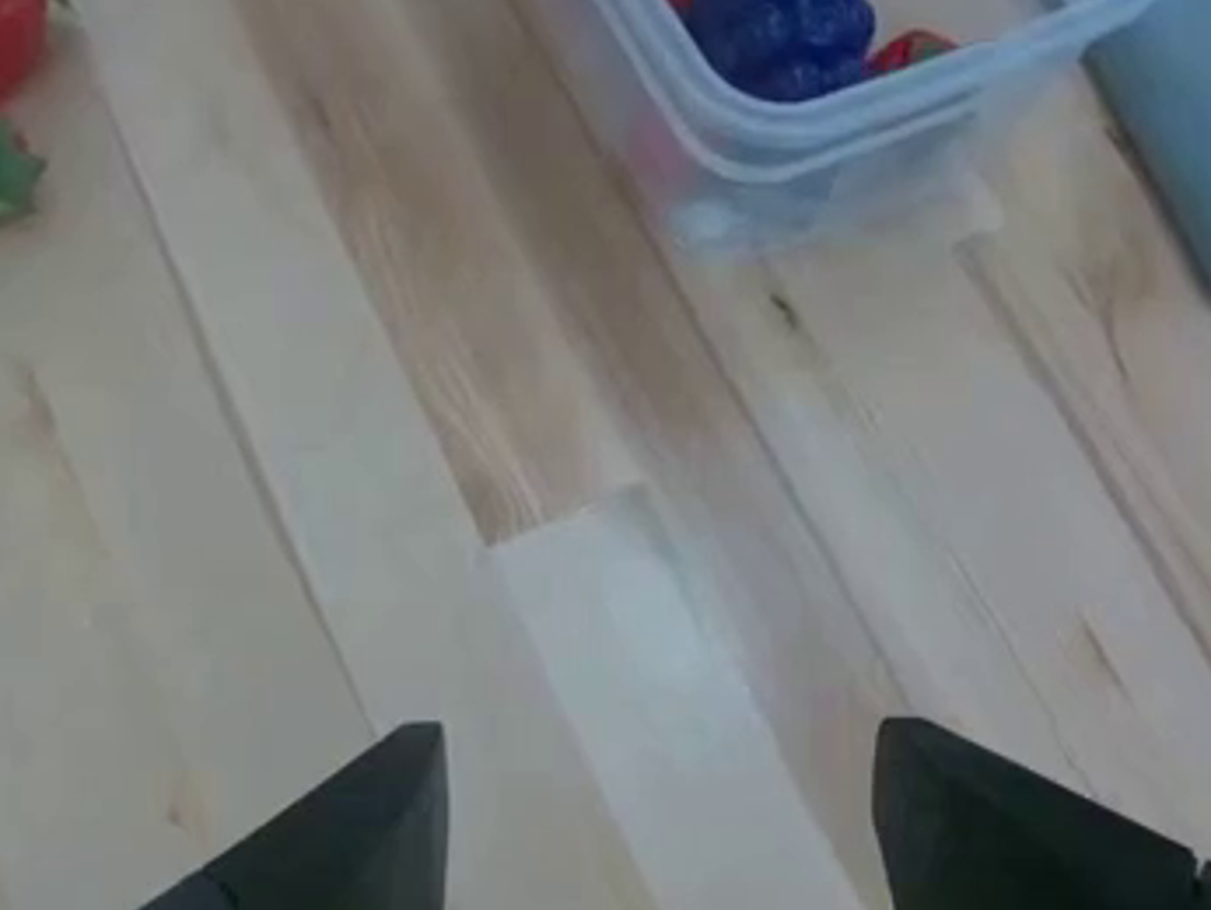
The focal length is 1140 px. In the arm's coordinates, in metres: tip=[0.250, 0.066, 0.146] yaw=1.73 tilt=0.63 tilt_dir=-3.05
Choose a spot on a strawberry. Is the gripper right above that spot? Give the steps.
Strawberry: at (5, 5)
Going straight down, the gripper lands at: (571, 830)
Offset right in the image ≈ -0.151 m
Offset up in the image ≈ 0.210 m
Image right, in the arm's axes = (cos(yaw), sin(yaw)) = (cos(1.73), sin(1.73)) = (-0.159, 0.987)
Image up, in the arm's axes = (-sin(yaw), cos(yaw)) = (-0.987, -0.159)
Move = offset right · image right + offset up · image up = -0.151 · (-0.159, 0.987) + 0.210 · (-0.987, -0.159) = (-0.183, -0.182) m
New position = tip + move = (0.250, 0.066) + (-0.183, -0.182) = (0.067, -0.116) m
Length of the move = √((-0.183)² + (-0.182)²) = 0.258 m
Lined up (within 0.02 m)? 0.258 ≥ 0.02, so no
